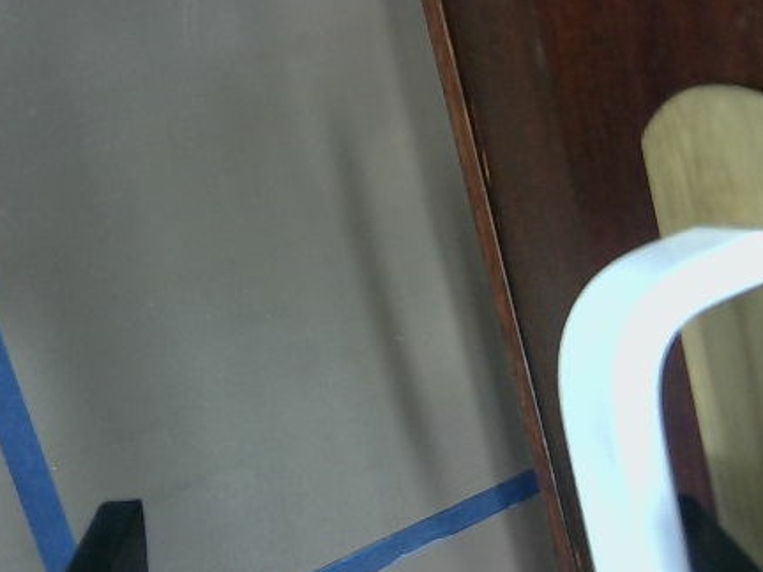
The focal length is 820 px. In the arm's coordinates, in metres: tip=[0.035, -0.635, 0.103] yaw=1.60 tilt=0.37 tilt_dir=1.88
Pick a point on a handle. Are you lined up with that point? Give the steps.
Handle: pixel (629, 413)
Going straight down, the gripper lands at: (250, 400)
Offset right in the picture ≈ 0.021 m
Offset up in the picture ≈ 0.028 m
Picture right, in the arm's axes = (cos(yaw), sin(yaw)) = (cos(1.60), sin(1.60)) = (-0.029, 1.000)
Picture up, in the arm's axes = (-sin(yaw), cos(yaw)) = (-1.000, -0.029)
Move = offset right × picture right + offset up × picture up = 0.021 × (-0.029, 1.000) + 0.028 × (-1.000, -0.029) = (-0.029, 0.020) m
New position = tip + move = (0.035, -0.635) + (-0.029, 0.020) = (0.006, -0.615) m
Length of the move = √((-0.029)² + 0.020²) = 0.035 m
Lined up (within 0.02 m)? 0.035 ≥ 0.02, so no
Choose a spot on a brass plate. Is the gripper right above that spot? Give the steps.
Brass plate: pixel (762, 327)
Going straight down, the gripper lands at: (250, 400)
Offset right in the picture ≈ 0.050 m
Offset up in the picture ≈ 0.040 m
Picture right, in the arm's axes = (cos(yaw), sin(yaw)) = (cos(1.60), sin(1.60)) = (-0.029, 1.000)
Picture up, in the arm's axes = (-sin(yaw), cos(yaw)) = (-1.000, -0.029)
Move = offset right × picture right + offset up × picture up = 0.050 × (-0.029, 1.000) + 0.040 × (-1.000, -0.029) = (-0.041, 0.049) m
New position = tip + move = (0.035, -0.635) + (-0.041, 0.049) = (-0.006, -0.586) m
Length of the move = √((-0.041)² + 0.049²) = 0.064 m
Lined up (within 0.02 m)? 0.064 ≥ 0.02, so no
